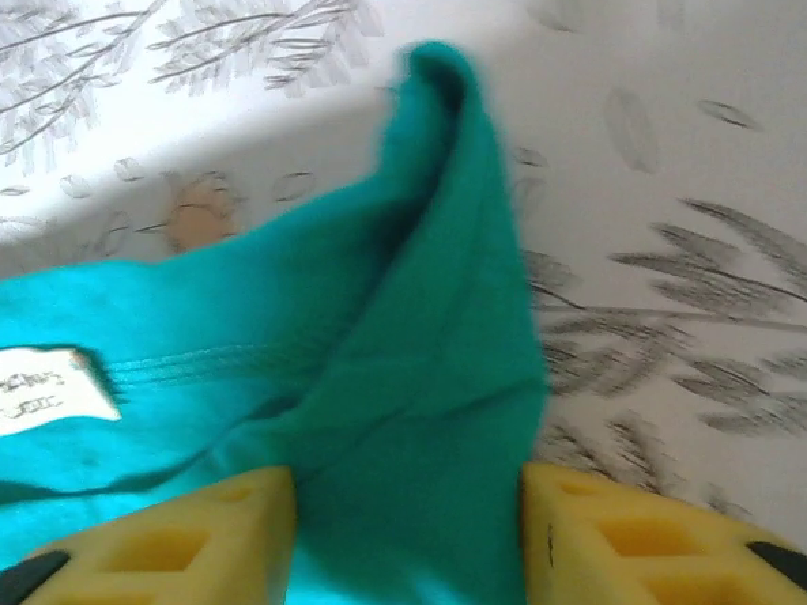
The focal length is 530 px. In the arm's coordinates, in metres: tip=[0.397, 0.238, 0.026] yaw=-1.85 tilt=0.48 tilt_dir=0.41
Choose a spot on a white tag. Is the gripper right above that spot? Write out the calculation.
White tag: pixel (15, 389)
Where the gripper would land: (405, 488)
Gap right in the picture ≈ -0.086 m
Gap up in the picture ≈ 0.013 m
Picture right, in the arm's axes = (cos(yaw), sin(yaw)) = (cos(-1.85), sin(-1.85)) = (-0.276, -0.961)
Picture up, in the arm's axes = (-sin(yaw), cos(yaw)) = (0.961, -0.276)
Move = gap right * picture right + gap up * picture up = -0.086 * (-0.276, -0.961) + 0.013 * (0.961, -0.276) = (0.036, 0.079) m
New position = tip + move = (0.397, 0.238) + (0.036, 0.079) = (0.433, 0.317) m
Distance to move = sqrt(0.036^2 + 0.079^2) = 0.087 m
Lined up (within 0.02 m)? 0.087 >= 0.02, so no
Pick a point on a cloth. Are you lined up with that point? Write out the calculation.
Cloth: pixel (347, 344)
Where the gripper would land: (405, 488)
Gap right in the picture ≈ -0.010 m
Gap up in the picture ≈ 0.025 m
Picture right, in the arm's axes = (cos(yaw), sin(yaw)) = (cos(-1.85), sin(-1.85)) = (-0.276, -0.961)
Picture up, in the arm's axes = (-sin(yaw), cos(yaw)) = (0.961, -0.276)
Move = gap right * picture right + gap up * picture up = -0.010 * (-0.276, -0.961) + 0.025 * (0.961, -0.276) = (0.027, 0.003) m
New position = tip + move = (0.397, 0.238) + (0.027, 0.003) = (0.424, 0.241) m
Distance to move = sqrt(0.027^2 + 0.003^2) = 0.027 m
Lined up (within 0.02 m)? 0.027 >= 0.02, so no
